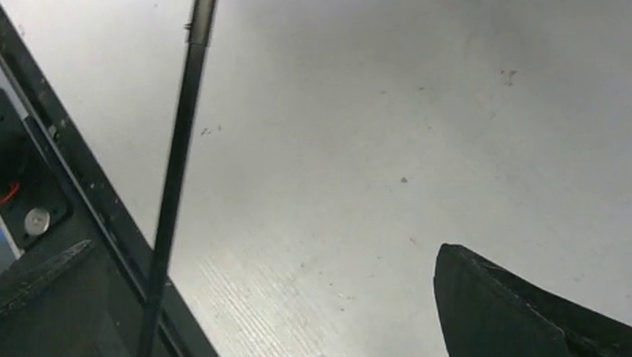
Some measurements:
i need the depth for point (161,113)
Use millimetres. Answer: Roughly 593 millimetres.
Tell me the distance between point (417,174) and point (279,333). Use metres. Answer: Roughly 0.181 metres.
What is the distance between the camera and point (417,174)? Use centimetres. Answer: Roughly 51.3 centimetres.
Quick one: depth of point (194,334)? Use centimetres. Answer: Roughly 52.1 centimetres.
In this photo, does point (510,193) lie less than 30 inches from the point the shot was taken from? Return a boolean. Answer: True
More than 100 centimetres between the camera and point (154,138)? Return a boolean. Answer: False
